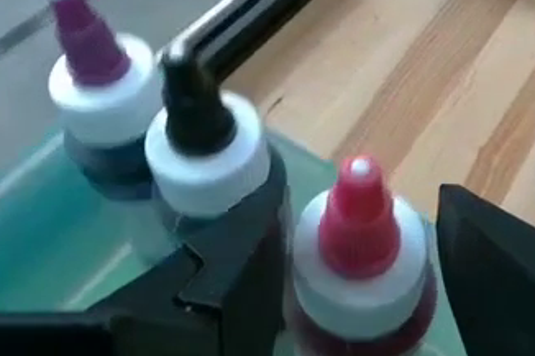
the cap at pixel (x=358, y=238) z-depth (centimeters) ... 9.0
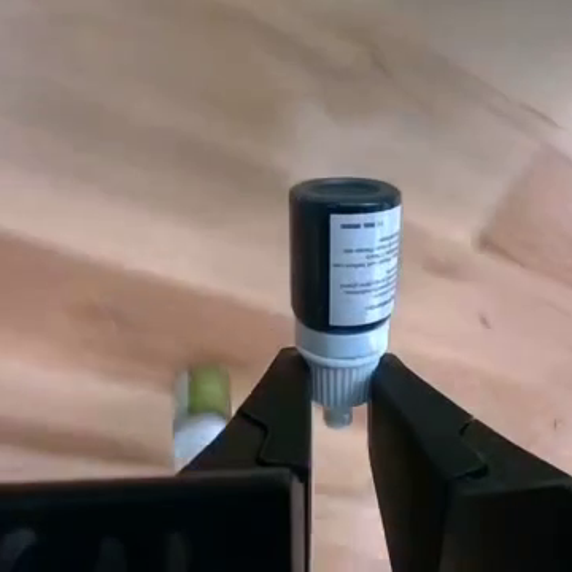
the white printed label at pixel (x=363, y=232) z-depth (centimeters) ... 8.3
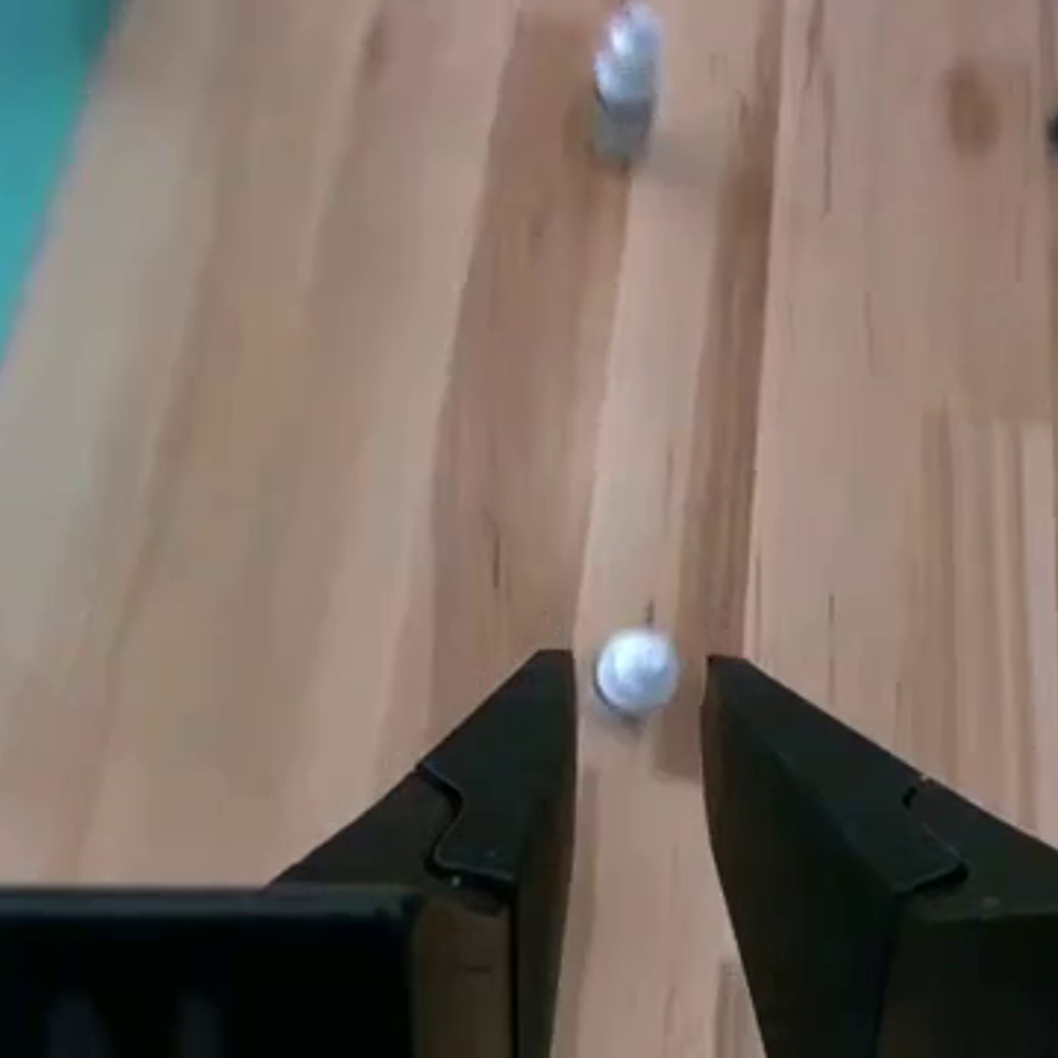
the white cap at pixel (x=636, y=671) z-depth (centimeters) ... 20.4
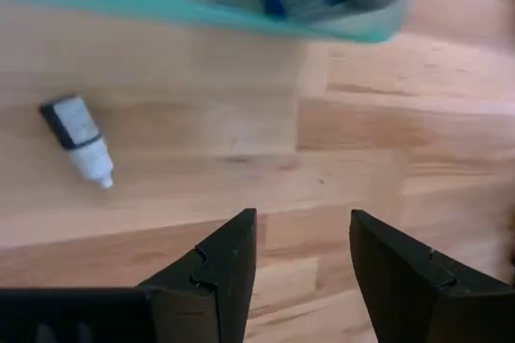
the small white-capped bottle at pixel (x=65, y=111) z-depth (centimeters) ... 14.1
